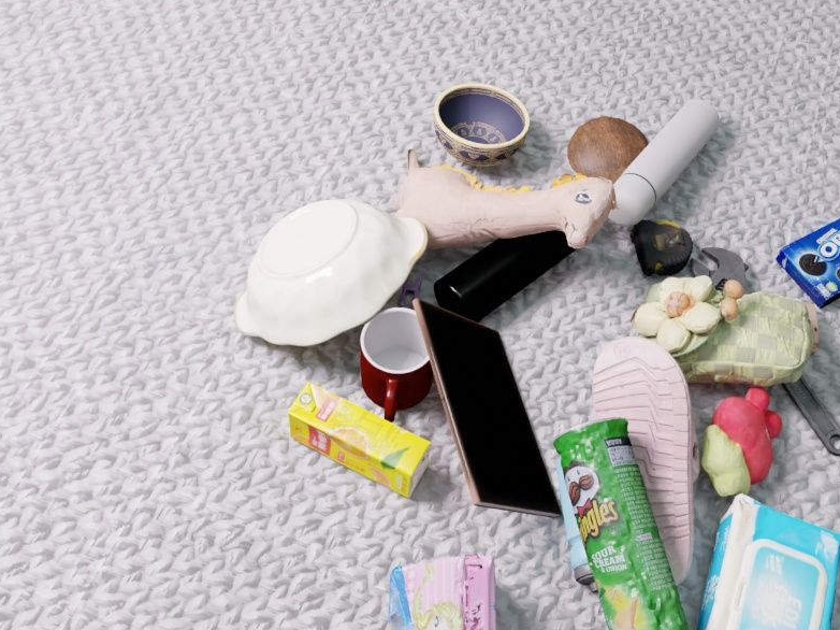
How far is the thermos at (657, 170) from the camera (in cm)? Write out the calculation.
Edges: (711, 104), (610, 221)
True size across the view: about 18.4 cm
Apparent size = sqrt((711 - 610)^2 + (221 - 104)^2) = 155 px
Focal length: about 990 px
Depth = focal length * true size / apparent size = 990 * 18.4 / 155 = 117.5 cm
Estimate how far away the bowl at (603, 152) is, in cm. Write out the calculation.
Edges: (624, 120), (577, 173)
True size across the view: about 8.7 cm
Apparent size = sqrt((624 - 577)^2 + (173 - 120)^2) = 71 px
Depth = focal length * true size / apparent size = 990 * 8.7 / 71 = 121.3 cm
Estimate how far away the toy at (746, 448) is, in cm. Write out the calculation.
Edges: (755, 386), (723, 496)
True size across the view: about 11.6 cm
Apparent size = sqrt((755 - 723)^2 + (496 - 386)^2) = 115 px
Depth = focal length * true size / apparent size = 990 * 11.6 / 115 = 99.9 cm
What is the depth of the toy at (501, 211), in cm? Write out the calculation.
Edges: (397, 192), (605, 222)
True size across the view: about 22.9 cm
Apparent size = sqrt((605 - 397)^2 + (222 - 192)^2) = 210 px
Depth = focal length * true size / apparent size = 990 * 22.9 / 210 = 108.0 cm
